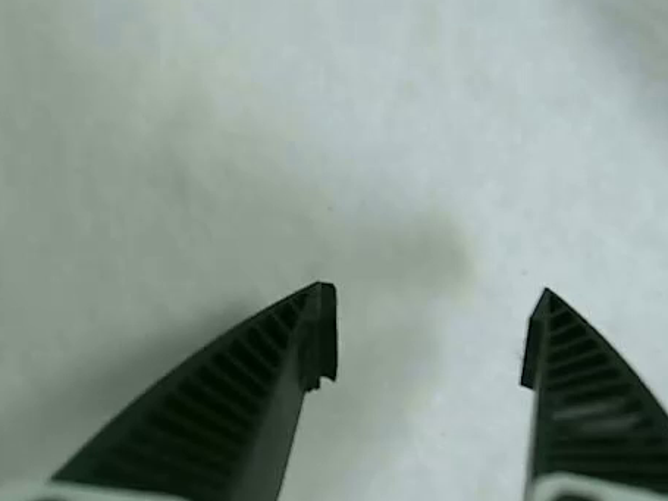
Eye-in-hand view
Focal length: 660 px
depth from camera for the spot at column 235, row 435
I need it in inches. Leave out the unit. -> 3.7
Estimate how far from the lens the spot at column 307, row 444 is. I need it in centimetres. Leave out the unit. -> 13.8
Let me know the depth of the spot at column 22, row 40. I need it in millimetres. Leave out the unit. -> 134
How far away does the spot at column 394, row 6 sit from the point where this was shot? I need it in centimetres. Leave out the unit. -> 14.2
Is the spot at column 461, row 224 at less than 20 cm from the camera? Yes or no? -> yes
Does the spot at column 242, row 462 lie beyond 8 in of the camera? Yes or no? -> no
